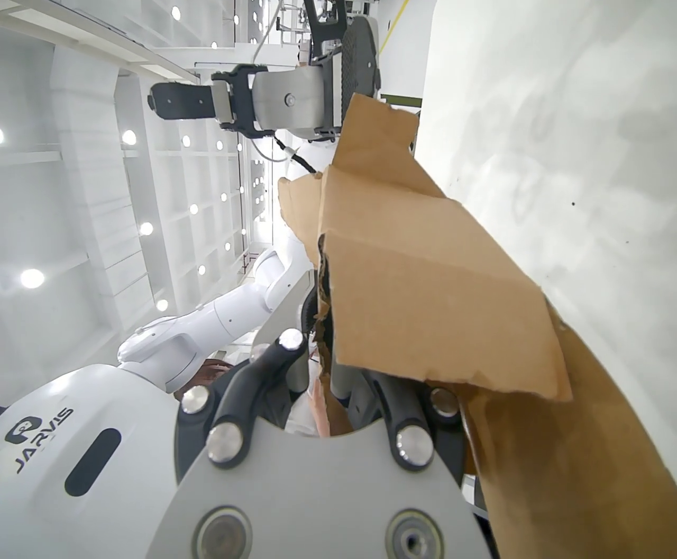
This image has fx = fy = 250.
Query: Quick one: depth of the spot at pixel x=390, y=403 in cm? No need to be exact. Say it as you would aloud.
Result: Seven centimetres.
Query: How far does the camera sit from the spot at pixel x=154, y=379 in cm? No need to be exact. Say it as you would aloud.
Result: Forty-one centimetres.
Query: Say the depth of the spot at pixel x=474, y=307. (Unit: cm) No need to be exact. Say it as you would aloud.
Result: Seven centimetres.
